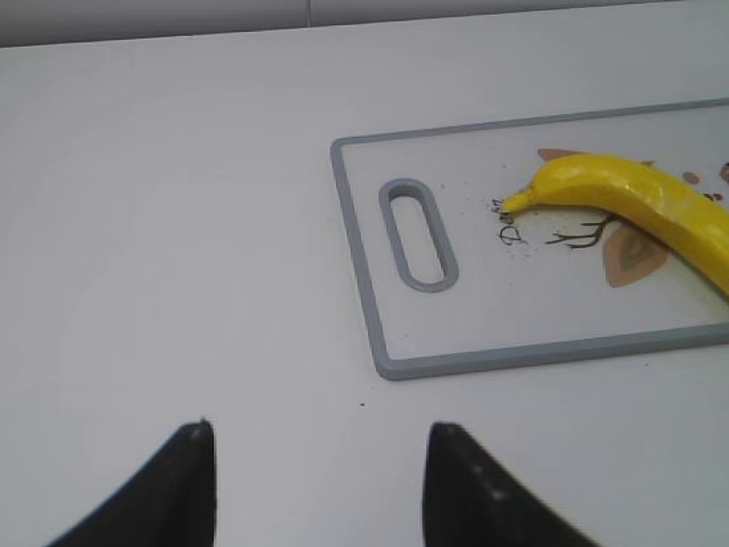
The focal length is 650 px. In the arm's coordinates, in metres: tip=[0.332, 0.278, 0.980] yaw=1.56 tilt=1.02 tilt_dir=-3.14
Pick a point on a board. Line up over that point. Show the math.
Board: at (515, 357)
Spot straight below the gripper: below the picture
Error right in the picture ≈ 0.117 m
Error up in the picture ≈ 0.166 m
Picture right, in the arm's axes = (cos(yaw), sin(yaw)) = (cos(1.56), sin(1.56)) = (0.011, 1.000)
Picture up, in the arm's axes = (-sin(yaw), cos(yaw)) = (-1.000, 0.011)
Move = error right · picture right + error up · picture up = 0.117 · (0.011, 1.000) + 0.166 · (-1.000, 0.011) = (-0.165, 0.119) m
New position = tip + move = (0.332, 0.278) + (-0.165, 0.119) = (0.167, 0.397) m
Distance to move = √((-0.165)² + 0.119²) = 0.203 m
Lined up before moving (within 0.02 m)? 0.203 ≥ 0.02, so no
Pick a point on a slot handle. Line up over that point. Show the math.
Slot handle: at (418, 235)
Spot straight below the gripper: below the picture
Error right in the picture ≈ 0.071 m
Error up in the picture ≈ 0.272 m
Picture right, in the arm's axes = (cos(yaw), sin(yaw)) = (cos(1.56), sin(1.56)) = (0.011, 1.000)
Picture up, in the arm's axes = (-sin(yaw), cos(yaw)) = (-1.000, 0.011)
Move = error right · picture right + error up · picture up = 0.071 · (0.011, 1.000) + 0.272 · (-1.000, 0.011) = (-0.271, 0.074) m
New position = tip + move = (0.332, 0.278) + (-0.271, 0.074) = (0.061, 0.352) m
Distance to move = √((-0.271)² + 0.074²) = 0.281 m
Lined up before moving (within 0.02 m)? 0.281 ≥ 0.02, so no
